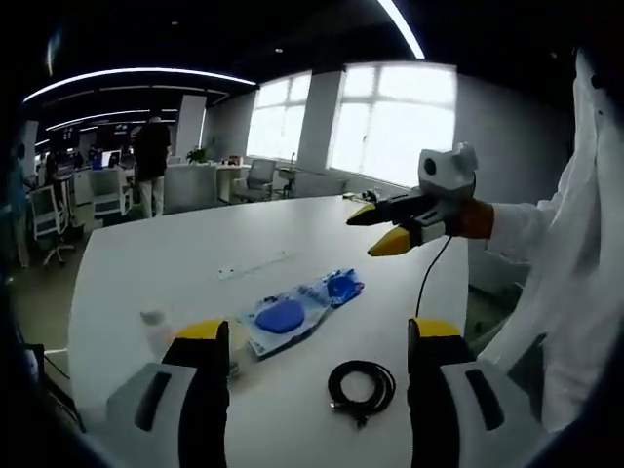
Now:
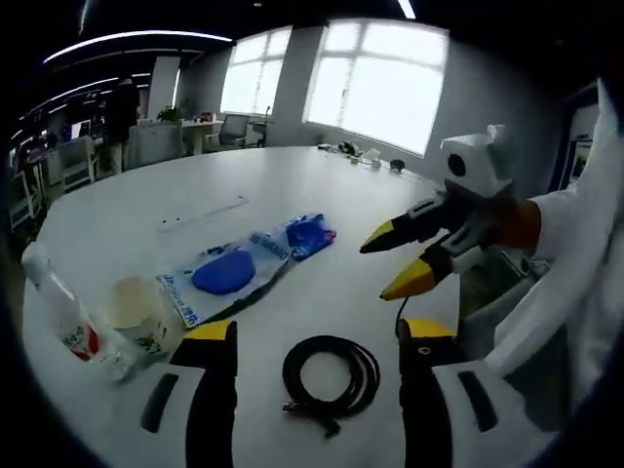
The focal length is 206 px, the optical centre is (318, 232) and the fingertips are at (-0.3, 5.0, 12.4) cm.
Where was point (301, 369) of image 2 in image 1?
[341, 382]
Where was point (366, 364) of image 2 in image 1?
[385, 379]
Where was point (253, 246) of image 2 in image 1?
[301, 296]
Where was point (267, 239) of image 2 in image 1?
[311, 291]
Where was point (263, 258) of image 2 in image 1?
[310, 306]
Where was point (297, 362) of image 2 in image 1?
[338, 377]
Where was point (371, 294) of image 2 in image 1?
[391, 331]
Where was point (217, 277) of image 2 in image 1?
[276, 320]
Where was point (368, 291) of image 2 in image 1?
[389, 327]
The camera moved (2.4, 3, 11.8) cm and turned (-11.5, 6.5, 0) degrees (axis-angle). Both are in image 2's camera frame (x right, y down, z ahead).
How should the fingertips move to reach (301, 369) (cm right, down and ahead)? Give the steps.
Same point in image 1: (341, 382)
Lens distortion: too large to triangulate
Depth by eye ~ 19.8 cm
Right of the camera ~ -2.0 cm
Down from the camera ~ 15.8 cm
Offset = (right, down, depth) - fingertips = (-2.0, 15.8, 19.8) - (-0.3, 5.0, 12.4) = (-1.7, 10.8, 7.4) cm
Is that point where the fingertips would close? no
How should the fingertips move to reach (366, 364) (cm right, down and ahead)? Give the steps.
Same point in image 1: (385, 379)
Lens distortion: too large to triangulate
Depth by eye ~ 21.2 cm
Right of the camera ~ 5.9 cm
Down from the camera ~ 16.3 cm
Offset = (right, down, depth) - fingertips = (5.9, 16.3, 21.2) - (-0.3, 5.0, 12.4) = (6.2, 11.3, 8.8) cm
Is that point where the fingertips would close? no
